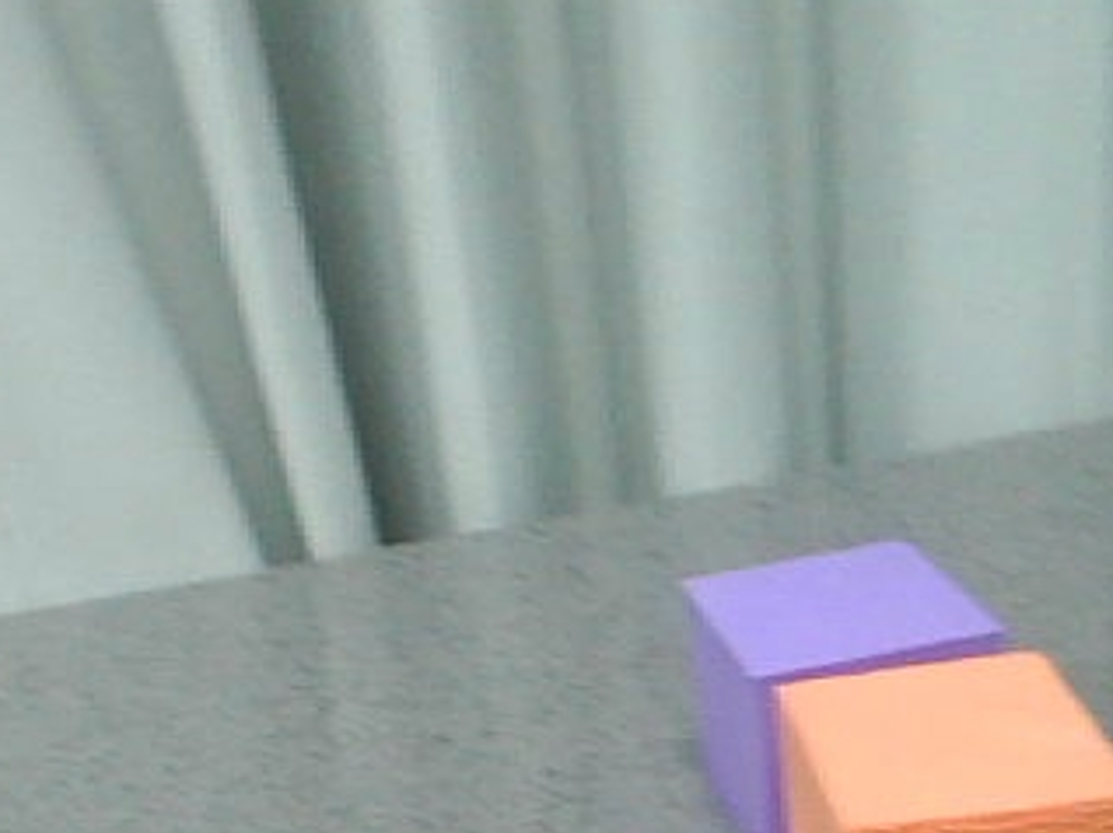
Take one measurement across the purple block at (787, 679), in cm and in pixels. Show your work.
Actual size ≈ 7.8 cm
Opposite edges: (708, 768), (909, 544)
Size in the image = √((909 − 708)² + (768 − 544)²) = 301 px
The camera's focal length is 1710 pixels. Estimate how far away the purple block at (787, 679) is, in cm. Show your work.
Depth = focal length × actual size ÷ size in the image = 1710 × 7.8 ÷ 301 = 44.3 cm
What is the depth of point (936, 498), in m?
0.626
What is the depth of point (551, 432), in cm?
68.9
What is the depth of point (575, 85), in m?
0.644
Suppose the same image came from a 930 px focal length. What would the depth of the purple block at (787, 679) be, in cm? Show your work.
Depth = focal length × actual size ÷ size in the image = 930 × 7.8 ÷ 301 = 24.1 cm
